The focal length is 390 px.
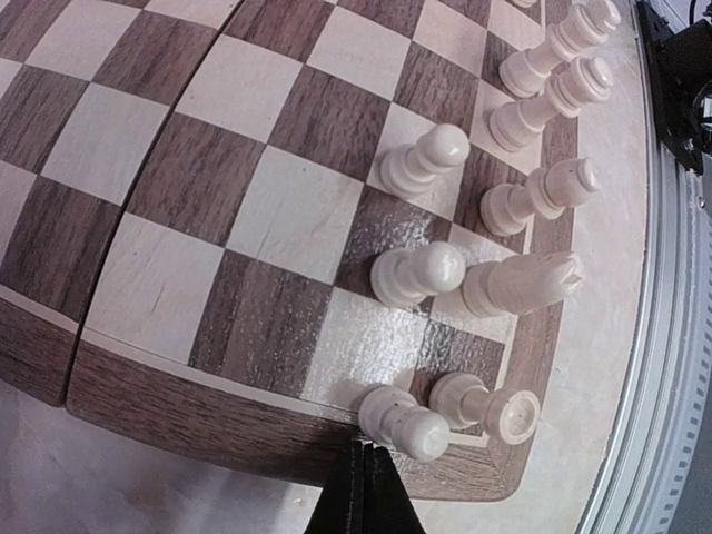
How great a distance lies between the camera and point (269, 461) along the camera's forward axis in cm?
9.1

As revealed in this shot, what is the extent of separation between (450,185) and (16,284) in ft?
0.42

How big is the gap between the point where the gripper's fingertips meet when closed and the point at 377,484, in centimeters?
2.2

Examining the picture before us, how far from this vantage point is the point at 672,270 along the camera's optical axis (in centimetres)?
20.4

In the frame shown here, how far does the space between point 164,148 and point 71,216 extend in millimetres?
31

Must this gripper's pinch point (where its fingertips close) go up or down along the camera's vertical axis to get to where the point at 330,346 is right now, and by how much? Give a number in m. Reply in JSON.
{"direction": "up", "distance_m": 0.030}

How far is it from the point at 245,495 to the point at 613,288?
0.20 meters

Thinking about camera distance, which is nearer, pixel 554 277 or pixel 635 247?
pixel 554 277

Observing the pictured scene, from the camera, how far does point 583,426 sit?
16.0 cm

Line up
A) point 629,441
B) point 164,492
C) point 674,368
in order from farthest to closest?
point 674,368 → point 629,441 → point 164,492

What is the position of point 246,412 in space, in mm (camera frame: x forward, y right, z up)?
(91, -28, -36)

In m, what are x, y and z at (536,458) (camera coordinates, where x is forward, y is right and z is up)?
(0.149, 0.080, -0.085)

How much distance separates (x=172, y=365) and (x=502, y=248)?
0.340 feet

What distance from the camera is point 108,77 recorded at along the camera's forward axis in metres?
0.09

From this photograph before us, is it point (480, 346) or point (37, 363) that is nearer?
point (37, 363)

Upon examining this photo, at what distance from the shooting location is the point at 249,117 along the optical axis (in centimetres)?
10.1

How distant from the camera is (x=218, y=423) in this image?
0.290ft

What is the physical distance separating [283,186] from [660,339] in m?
0.23

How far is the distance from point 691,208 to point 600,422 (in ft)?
0.63

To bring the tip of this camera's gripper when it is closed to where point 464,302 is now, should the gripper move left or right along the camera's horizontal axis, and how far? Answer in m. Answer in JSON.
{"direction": "right", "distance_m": 0.031}

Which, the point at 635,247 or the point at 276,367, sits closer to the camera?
the point at 276,367

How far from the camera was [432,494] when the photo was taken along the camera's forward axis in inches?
4.13

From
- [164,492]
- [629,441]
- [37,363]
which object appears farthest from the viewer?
[629,441]

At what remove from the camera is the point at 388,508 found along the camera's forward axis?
0.214ft

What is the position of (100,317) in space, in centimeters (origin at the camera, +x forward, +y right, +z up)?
(8.2, -6.3, -1.2)

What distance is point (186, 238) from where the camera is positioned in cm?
9.2

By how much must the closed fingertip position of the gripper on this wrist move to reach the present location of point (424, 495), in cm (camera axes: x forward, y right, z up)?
(1.0, 1.9, -1.8)
